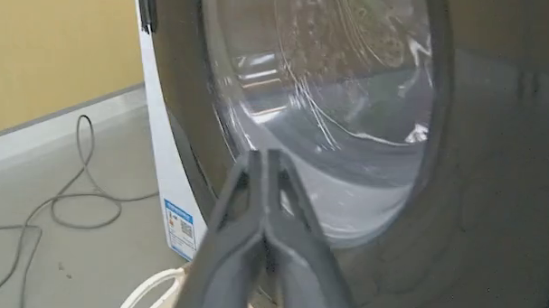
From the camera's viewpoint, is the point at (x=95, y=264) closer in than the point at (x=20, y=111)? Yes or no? Yes
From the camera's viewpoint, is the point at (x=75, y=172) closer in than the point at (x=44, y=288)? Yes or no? No
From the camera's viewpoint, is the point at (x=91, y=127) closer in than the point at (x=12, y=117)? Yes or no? No
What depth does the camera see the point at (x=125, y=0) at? 115.2 centimeters
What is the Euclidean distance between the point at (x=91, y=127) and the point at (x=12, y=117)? 21.3 centimeters
